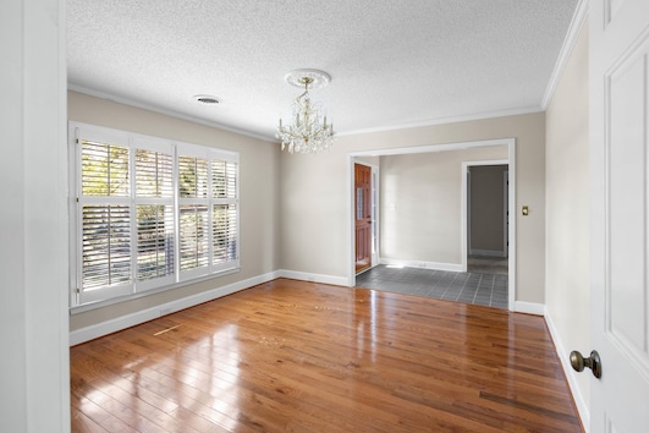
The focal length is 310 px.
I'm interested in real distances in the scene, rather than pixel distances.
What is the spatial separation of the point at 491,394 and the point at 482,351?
659 mm

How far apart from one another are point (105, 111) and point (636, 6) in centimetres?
407

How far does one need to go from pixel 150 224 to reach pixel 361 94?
282 centimetres

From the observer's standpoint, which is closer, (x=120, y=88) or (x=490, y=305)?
(x=120, y=88)

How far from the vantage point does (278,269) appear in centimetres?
573

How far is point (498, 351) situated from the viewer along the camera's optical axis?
9.15 ft

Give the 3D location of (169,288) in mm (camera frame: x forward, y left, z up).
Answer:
(3995, 1908, -870)

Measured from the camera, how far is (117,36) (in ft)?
6.98

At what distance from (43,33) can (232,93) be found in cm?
301

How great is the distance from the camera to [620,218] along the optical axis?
0.66m

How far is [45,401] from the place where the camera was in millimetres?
437

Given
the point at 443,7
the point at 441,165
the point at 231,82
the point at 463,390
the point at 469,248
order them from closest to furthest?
the point at 443,7, the point at 463,390, the point at 231,82, the point at 441,165, the point at 469,248

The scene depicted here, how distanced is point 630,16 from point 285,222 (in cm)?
527

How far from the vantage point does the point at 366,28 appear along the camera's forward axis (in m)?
1.95

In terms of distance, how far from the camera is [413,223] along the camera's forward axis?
639 cm

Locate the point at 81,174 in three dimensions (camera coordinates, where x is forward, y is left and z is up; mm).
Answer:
(3118, 2350, 425)

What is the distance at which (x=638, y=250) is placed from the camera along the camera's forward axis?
23.2 inches

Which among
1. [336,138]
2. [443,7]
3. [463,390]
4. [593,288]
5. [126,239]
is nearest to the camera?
[593,288]

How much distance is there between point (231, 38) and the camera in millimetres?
2113

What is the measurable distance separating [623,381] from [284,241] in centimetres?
523

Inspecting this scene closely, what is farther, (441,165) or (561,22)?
(441,165)

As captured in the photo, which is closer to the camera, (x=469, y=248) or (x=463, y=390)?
(x=463, y=390)

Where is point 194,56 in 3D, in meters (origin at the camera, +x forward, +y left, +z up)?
(2.40, 1.00, 1.26)
